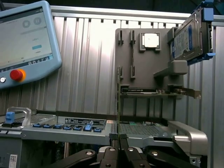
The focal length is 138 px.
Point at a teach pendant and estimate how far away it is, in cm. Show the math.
Position in the image: (24, 42)
Endpoints: (16, 7), (32, 81)
Size in pixels = √((32 − 16)² + (81 − 7)²) = 76 px
Actual size ≈ 22.8 cm
Distance = focal length × actual size ÷ size in pixels = 138 × 22.8 ÷ 76 = 41.4 cm
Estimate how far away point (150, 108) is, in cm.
41.8
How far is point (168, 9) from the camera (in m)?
1.331
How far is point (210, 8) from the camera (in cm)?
27.4
